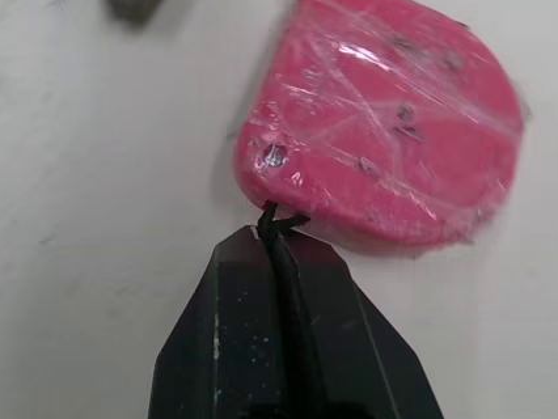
Q: Looking at this photo, what's the depth of the surface at (324, 42) (centimetres)? Tell me briefly.
A: 11.2 cm from the camera.
Q: Guess how far the surface at (129, 225) is from the lens. [centimetres] Tell me briefly.
A: 11.7 cm from the camera.
Q: Estimate how far from the lens the surface at (58, 301) is. [centimetres] Tell me briefly.
A: Maybe 11.2 cm.
Q: What's the distance to the surface at (15, 346) from the camera position (centimetres)? Tell me briefly.
A: Looks like 10.9 cm.
Q: How far is the surface at (97, 207) located from the surface at (15, 346) (centimetres)? Answer in a sentence.
A: My estimate is 3.6 cm.
